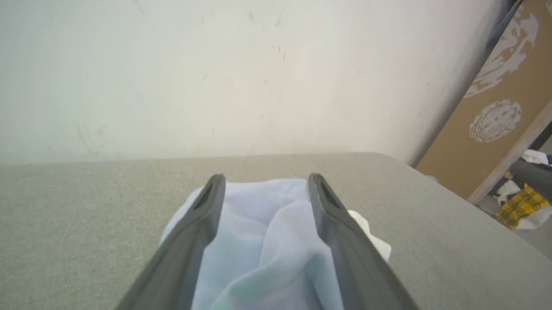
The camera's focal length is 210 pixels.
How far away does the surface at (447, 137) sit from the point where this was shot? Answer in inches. 37.7 inches.
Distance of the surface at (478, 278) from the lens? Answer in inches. 10.2 inches.
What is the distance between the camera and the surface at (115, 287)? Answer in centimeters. 16.7 centimeters.
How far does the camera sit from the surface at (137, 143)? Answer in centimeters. 46.3 centimeters.
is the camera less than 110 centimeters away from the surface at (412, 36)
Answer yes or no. Yes.
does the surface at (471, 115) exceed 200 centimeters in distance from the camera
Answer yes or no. No.
